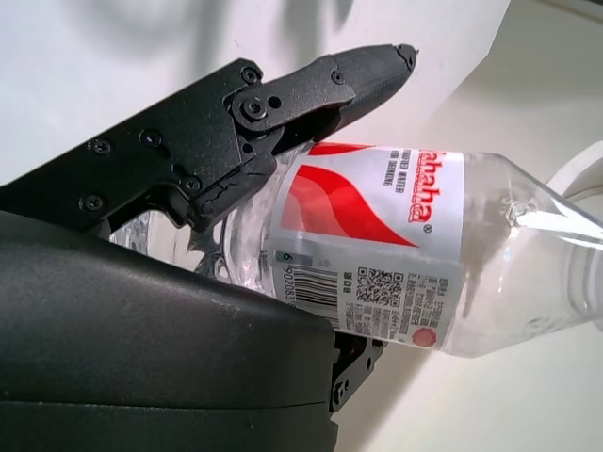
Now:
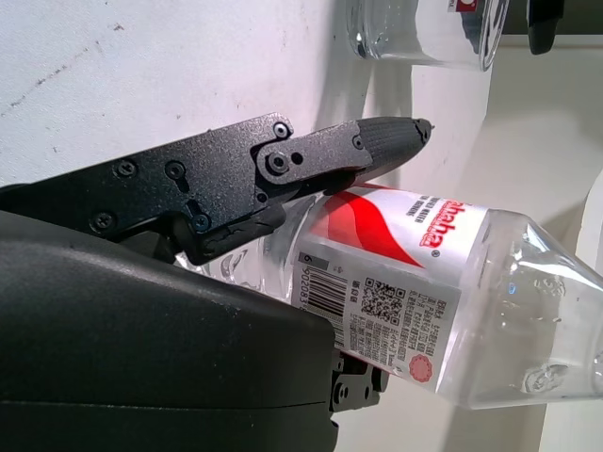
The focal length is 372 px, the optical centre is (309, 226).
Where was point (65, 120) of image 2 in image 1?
out of view
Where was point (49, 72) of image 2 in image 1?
out of view
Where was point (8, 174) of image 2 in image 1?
out of view
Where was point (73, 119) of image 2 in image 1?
out of view
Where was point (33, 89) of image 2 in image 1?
out of view
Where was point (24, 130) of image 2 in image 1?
out of view
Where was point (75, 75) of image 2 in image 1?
out of view
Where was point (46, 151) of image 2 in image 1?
out of view
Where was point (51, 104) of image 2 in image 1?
out of view
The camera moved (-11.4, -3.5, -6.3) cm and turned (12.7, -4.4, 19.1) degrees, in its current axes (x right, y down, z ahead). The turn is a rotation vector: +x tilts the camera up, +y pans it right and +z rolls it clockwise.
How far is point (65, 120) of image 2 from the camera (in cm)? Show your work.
Match in image 1: out of view, so can't triangulate
Depth ~ 9.9 cm
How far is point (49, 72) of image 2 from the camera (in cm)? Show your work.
Match in image 1: out of view, so can't triangulate
Depth ~ 9.3 cm
